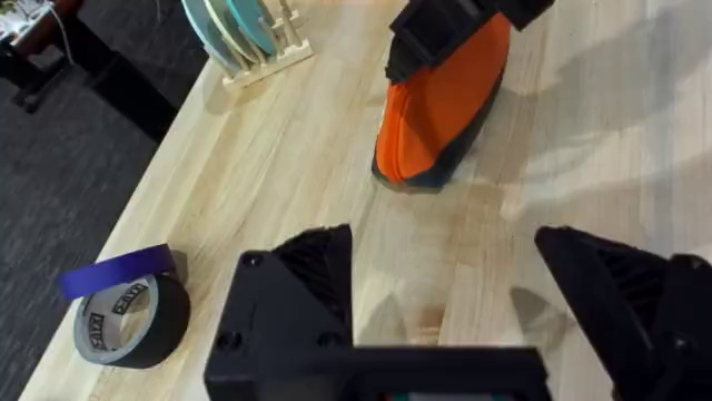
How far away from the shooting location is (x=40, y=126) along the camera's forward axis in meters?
2.192

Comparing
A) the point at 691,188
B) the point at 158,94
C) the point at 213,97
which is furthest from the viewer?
the point at 158,94

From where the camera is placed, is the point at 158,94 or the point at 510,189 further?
the point at 158,94

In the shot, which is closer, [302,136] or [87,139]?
[302,136]

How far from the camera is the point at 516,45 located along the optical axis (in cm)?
44.8

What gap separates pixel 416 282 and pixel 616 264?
0.771 ft

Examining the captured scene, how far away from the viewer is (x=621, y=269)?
13.2 centimetres

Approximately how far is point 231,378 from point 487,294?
0.268 metres

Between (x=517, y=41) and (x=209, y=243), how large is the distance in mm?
407

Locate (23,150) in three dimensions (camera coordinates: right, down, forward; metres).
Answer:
(-1.736, -0.282, 2.136)

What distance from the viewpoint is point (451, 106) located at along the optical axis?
36.0 cm

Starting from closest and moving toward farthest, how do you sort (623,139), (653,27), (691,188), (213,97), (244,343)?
(244,343) < (691,188) < (623,139) < (653,27) < (213,97)

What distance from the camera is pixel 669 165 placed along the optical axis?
13.60 inches

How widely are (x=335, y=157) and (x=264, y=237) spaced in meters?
0.116

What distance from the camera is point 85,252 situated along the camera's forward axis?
66.74 inches

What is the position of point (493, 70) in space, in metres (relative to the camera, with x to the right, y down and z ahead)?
(0.132, -0.126, 0.382)

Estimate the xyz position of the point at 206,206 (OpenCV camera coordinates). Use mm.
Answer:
(-170, 2, 471)

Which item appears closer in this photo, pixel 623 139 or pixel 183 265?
pixel 623 139

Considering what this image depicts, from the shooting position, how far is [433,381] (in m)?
0.111

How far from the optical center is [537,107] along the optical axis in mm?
406

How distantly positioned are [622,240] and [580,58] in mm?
200

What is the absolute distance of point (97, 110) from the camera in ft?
6.939

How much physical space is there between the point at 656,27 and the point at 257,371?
49.7cm
